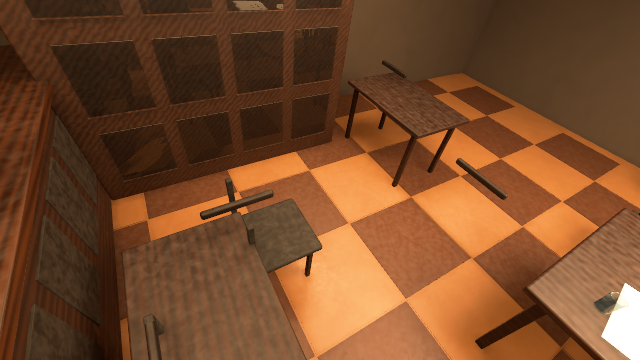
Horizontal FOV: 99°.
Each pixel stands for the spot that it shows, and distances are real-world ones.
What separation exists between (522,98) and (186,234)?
5.465 meters

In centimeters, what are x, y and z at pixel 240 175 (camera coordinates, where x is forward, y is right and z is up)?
(283.0, -81.4, 4.6)

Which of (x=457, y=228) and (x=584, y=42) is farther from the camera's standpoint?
(x=584, y=42)

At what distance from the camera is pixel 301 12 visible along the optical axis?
2.187m

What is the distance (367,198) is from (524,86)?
3.832m

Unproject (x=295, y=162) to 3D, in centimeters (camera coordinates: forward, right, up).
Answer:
(305.7, -27.1, 19.4)

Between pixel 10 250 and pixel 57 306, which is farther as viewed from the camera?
pixel 57 306

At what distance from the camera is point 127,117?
2058mm

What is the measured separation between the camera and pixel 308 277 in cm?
213.2

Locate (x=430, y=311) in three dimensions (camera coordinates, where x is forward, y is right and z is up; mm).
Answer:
(2042, 816, -971)

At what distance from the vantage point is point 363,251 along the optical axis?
2.344 meters

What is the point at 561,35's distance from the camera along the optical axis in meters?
3.992

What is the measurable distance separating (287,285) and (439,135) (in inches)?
112.75

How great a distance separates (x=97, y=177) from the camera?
2246 millimetres

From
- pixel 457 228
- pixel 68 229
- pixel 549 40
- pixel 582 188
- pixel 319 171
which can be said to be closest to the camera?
pixel 68 229

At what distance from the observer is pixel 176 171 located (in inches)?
101.26

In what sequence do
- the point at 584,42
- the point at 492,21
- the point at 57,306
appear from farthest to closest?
the point at 492,21 > the point at 584,42 > the point at 57,306

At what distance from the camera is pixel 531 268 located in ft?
7.857

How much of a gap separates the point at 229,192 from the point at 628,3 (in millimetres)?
5142

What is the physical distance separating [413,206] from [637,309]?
5.193 ft

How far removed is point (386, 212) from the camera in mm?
2678

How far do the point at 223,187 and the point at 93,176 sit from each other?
0.990 metres

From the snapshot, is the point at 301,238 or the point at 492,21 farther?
the point at 492,21
